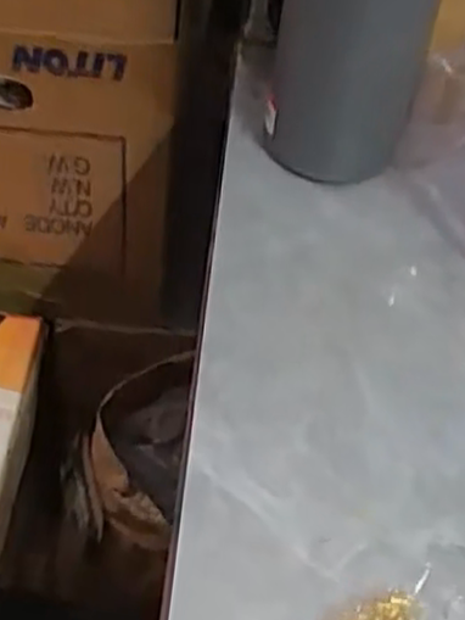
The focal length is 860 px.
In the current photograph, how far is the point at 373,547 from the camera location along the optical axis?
0.378m

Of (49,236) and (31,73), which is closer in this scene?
(31,73)

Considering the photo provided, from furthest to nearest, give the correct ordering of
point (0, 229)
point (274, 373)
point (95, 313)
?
1. point (95, 313)
2. point (0, 229)
3. point (274, 373)

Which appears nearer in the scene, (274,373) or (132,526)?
(274,373)

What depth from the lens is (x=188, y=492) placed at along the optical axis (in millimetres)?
393

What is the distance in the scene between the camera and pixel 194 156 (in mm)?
1098

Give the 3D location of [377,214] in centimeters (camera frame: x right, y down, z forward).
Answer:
(8.8, -5.6, 53.3)

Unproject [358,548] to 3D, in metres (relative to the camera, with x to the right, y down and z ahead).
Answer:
(0.057, 0.108, 0.378)

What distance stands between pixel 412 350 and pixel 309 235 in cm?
10.3

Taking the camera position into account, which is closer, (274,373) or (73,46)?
(274,373)

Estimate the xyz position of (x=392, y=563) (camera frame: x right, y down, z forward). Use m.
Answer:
(0.071, 0.112, 0.372)

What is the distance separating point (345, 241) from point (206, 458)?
0.181 m

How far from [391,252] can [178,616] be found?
0.856 feet

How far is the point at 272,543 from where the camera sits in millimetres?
378

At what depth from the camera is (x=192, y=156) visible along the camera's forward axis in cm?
109.9

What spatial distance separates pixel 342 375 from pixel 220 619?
0.151 meters

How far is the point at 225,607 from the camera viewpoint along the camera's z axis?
0.354 m

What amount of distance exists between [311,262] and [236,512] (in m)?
0.178

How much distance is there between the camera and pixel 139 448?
764 mm

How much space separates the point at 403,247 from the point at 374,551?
205mm

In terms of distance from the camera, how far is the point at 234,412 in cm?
42.2

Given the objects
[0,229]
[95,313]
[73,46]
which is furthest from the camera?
[95,313]

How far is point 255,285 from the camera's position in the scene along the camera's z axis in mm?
494
